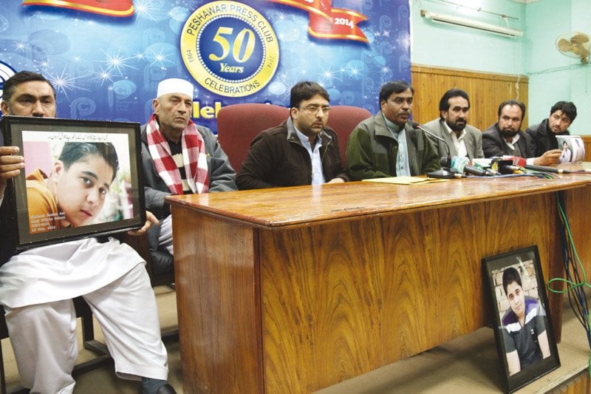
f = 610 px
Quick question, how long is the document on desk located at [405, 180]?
Roughly 0.37 m.
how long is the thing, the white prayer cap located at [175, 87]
Roughly 0.17 m.
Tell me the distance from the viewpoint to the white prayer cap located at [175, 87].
Roughly 3.15 m.
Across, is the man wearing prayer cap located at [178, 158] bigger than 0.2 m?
Yep.
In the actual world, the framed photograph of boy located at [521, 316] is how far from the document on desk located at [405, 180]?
Roughly 0.73 m.
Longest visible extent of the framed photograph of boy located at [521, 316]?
Roughly 0.53 m.
